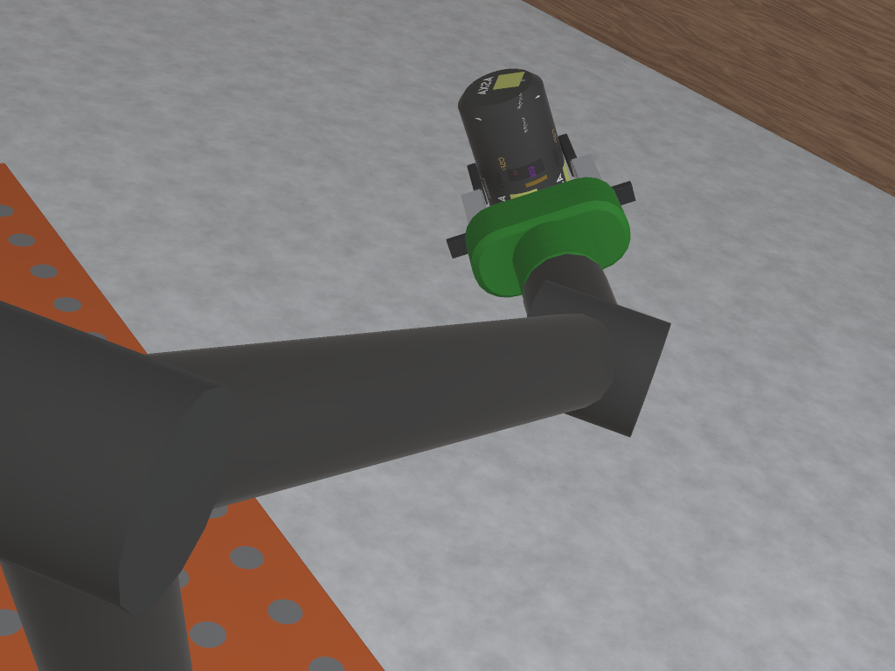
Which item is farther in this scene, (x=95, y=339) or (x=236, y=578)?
(x=236, y=578)

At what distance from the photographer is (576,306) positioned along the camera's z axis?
753mm

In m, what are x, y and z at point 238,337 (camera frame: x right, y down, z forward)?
(-0.391, 0.004, 2.546)

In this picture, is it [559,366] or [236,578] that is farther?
[236,578]

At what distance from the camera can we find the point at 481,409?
1.927ft

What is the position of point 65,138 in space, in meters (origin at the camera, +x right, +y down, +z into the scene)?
(-0.867, -0.447, 3.089)

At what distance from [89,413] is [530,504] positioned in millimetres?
1974

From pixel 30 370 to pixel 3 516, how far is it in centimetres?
3.9

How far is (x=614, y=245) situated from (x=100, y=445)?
55.6cm

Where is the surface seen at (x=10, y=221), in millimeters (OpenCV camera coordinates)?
(-398, -104, 1243)

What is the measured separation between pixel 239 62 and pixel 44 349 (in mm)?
3428

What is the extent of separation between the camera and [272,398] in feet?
1.456

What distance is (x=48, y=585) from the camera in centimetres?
40.0

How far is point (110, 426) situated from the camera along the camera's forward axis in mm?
359

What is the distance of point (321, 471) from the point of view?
48.4 centimetres

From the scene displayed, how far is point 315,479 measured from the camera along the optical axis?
1.623 ft

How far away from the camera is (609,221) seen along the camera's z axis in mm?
858

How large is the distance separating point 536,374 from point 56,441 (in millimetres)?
315

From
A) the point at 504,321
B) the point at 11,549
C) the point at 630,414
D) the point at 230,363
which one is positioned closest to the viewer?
the point at 11,549

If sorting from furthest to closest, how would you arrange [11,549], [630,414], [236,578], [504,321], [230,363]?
[236,578] → [630,414] → [504,321] → [230,363] → [11,549]

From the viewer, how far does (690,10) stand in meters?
4.219

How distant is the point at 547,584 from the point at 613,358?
4.774 feet

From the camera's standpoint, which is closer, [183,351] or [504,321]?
[183,351]
